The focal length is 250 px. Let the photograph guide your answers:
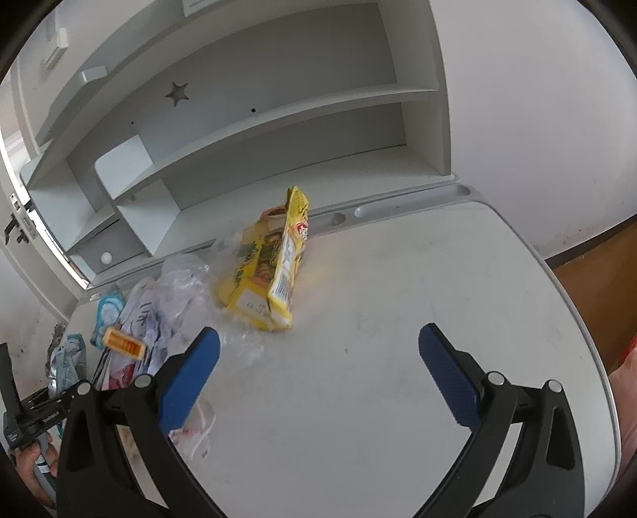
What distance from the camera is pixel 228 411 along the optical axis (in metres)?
0.153

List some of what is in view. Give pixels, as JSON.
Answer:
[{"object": "yellow snack packet", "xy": [271, 275]}]

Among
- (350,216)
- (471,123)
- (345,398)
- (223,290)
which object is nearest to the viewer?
(345,398)

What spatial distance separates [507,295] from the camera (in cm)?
15.9

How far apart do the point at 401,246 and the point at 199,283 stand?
0.192 metres

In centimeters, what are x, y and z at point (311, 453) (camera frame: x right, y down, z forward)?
(-0.5, 12.2, 12.2)

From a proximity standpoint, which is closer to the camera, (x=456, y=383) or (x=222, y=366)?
(x=456, y=383)

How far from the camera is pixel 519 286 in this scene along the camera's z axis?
16.0 centimetres

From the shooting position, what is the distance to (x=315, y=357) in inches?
6.82

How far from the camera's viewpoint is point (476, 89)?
35.0 centimetres

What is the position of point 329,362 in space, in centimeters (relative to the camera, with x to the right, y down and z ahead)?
(0.7, 7.2, 16.8)

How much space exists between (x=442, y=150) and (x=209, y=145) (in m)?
0.303

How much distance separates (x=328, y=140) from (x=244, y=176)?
17.1 centimetres

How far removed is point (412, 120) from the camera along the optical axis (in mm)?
337

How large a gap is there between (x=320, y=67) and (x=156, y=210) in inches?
15.29

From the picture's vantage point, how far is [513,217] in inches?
23.43

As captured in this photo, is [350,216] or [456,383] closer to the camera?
[456,383]

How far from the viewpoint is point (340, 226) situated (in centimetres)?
27.8
